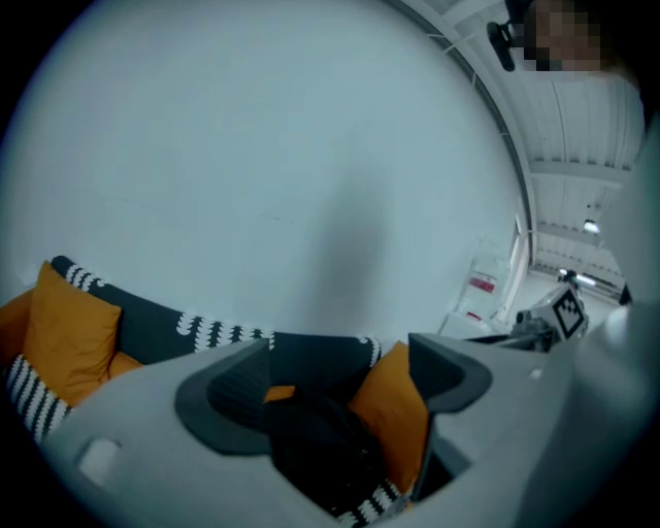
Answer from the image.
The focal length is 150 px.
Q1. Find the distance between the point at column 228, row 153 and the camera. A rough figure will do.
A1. 32 cm

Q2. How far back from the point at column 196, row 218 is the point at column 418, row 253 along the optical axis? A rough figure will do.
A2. 33 cm

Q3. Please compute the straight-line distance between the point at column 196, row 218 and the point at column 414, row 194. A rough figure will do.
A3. 77 cm

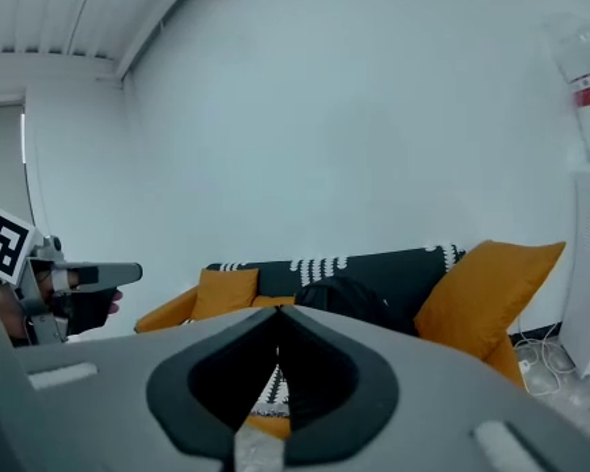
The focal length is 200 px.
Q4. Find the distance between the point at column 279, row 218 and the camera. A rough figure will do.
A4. 111 cm

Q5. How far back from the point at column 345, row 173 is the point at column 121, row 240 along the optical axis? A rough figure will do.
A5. 58 cm

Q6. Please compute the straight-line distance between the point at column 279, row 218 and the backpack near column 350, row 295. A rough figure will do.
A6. 62 cm

